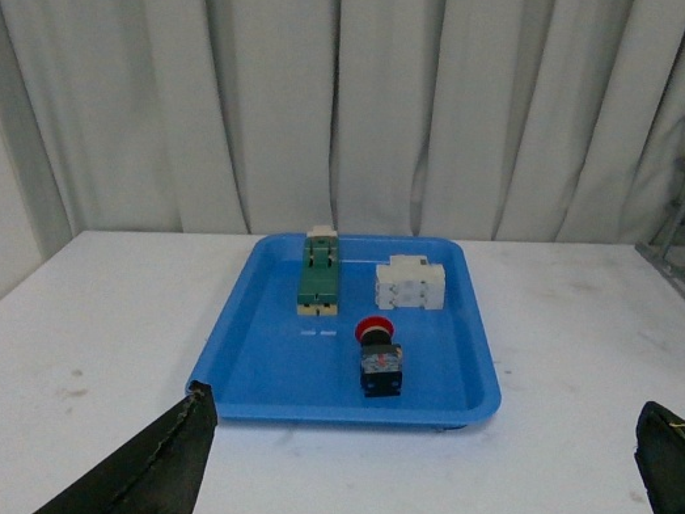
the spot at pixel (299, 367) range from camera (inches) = 19.8
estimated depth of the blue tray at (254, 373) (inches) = 19.6
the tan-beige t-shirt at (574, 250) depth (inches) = Not found
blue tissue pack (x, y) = No blue tissue pack in this image
